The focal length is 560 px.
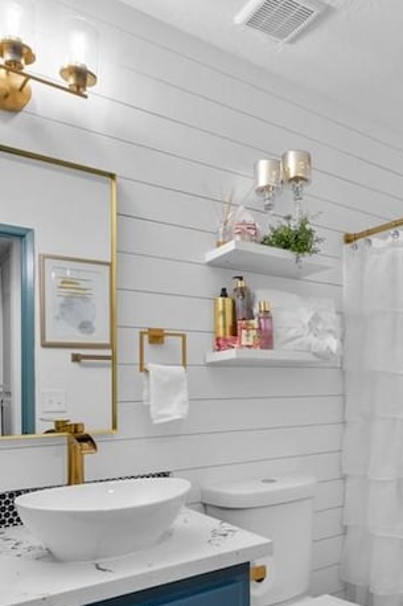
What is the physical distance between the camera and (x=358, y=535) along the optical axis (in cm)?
223

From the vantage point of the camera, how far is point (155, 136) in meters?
2.04

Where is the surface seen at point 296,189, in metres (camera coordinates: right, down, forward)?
(0.37, -0.41, 2.13)

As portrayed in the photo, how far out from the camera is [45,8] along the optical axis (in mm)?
1899

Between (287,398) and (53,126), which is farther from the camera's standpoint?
(287,398)

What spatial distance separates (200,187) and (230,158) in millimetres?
191

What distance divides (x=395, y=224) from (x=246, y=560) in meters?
1.47

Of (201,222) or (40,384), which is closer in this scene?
(40,384)

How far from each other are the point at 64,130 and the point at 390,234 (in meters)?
1.29

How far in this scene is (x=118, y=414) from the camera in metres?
1.81

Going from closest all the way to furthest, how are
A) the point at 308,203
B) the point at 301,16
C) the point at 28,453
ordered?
the point at 28,453 → the point at 301,16 → the point at 308,203

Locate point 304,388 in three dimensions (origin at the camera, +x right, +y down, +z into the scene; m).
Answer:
(0.44, 0.36, 2.29)

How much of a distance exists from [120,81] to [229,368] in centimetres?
104

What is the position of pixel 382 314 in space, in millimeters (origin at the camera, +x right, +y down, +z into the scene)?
(755, 51, 2249)

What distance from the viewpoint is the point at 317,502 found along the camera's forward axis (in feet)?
7.37

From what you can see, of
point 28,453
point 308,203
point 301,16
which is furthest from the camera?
point 308,203

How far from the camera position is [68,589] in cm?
112

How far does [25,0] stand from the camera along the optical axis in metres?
1.72

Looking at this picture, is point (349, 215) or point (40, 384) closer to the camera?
point (40, 384)

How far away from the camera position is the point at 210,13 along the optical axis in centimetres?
205

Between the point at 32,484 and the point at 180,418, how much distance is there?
0.49 metres

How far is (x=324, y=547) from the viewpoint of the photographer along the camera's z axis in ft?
7.39

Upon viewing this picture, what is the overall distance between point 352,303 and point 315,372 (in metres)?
0.35
